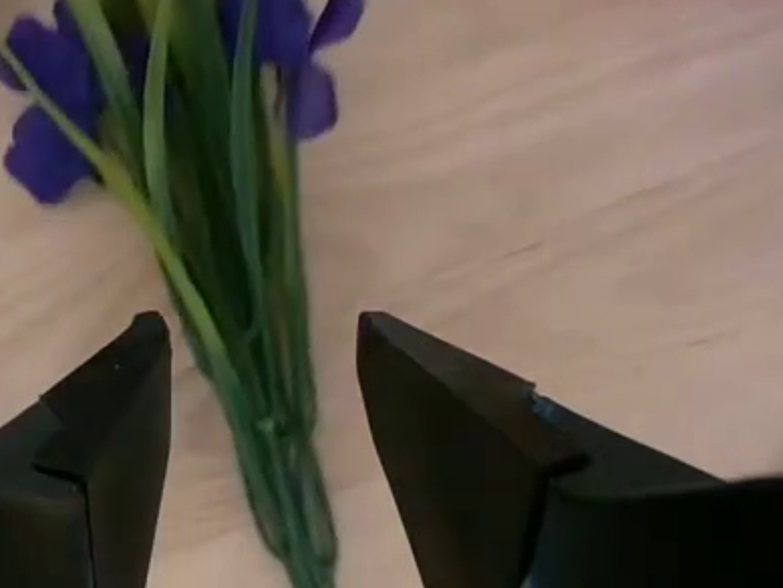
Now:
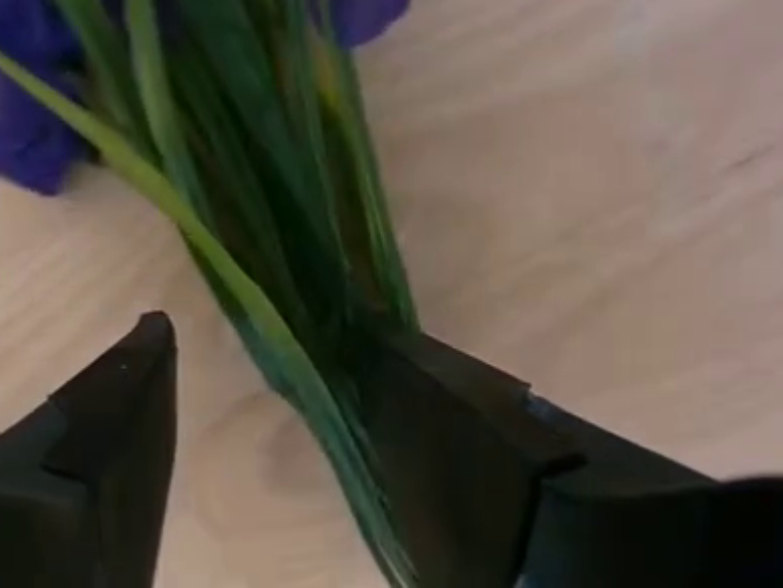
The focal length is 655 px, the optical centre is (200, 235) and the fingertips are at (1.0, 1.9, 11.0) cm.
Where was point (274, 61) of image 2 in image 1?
[262, 145]
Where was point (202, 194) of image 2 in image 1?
[173, 223]
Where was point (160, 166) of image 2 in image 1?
[147, 198]
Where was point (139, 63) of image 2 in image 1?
[147, 124]
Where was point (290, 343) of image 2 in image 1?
[216, 339]
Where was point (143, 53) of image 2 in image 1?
[152, 118]
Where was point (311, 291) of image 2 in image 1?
[240, 303]
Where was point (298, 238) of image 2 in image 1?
[236, 266]
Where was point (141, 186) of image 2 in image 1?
[129, 207]
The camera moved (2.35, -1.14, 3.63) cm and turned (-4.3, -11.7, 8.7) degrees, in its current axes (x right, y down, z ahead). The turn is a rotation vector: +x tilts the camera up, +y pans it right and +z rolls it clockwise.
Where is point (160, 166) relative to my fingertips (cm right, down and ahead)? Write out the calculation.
Match in image 1: (147, 198)
Lens distortion: small
Corrected for the turn = (147, 198) rotated by (4.3, 11.7, -8.7) degrees = (272, 147)
Disparity in x = 272 - 160 = 112 px
Pixels from centre = 272 - 200 = 72 px
Depth = (focal length · move right - pixels from centre · move ahead) / disparity = (655 · 2.35 - 72 · 3.63) / 112 = (1539.25 - 261.36) / 112 = 1277.89 / 112 = 11.4 cm
Right of the camera = (x - centre x) · depth / focal length = (160 - 200) · 11.4 / 655 = -0.7 cm
Down from the camera = (y - centre y) · depth / focal length = (166 - 235) · 11.4 / 655 = -1.2 cm
Offset = (right, down, depth) - fingertips = (-0.7, -1.2, 11.4) - (1.0, 1.9, 11.0) = (-1.7, -3.1, 0.4) cm
Between the fingers? no
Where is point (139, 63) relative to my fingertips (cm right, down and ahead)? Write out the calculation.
Match in image 1: (147, 124)
Lens distortion: small
Corrected for the turn = (147, 124) rotated by (4.3, 11.7, -8.7) degrees = (261, 72)
Disparity in x = 261 - 139 = 122 px
Pixels from centre = 261 - 200 = 61 px
Depth = (focal length · move right - pixels from centre · move ahead) / disparity = (655 · 2.35 - 61 · 3.63) / 122 = (1539.25 - 221.43) / 122 = 1317.82 / 122 = 10.8 cm
Right of the camera = (x - centre x) · depth / focal length = (139 - 200) · 10.8 / 655 = -1.0 cm
Down from the camera = (y - centre y) · depth / focal length = (63 - 235) · 10.8 / 655 = -2.8 cm
Offset = (right, down, depth) - fingertips = (-1.0, -2.8, 10.8) - (1.0, 1.9, 11.0) = (-2.0, -4.7, -0.2) cm
Between the fingers? no
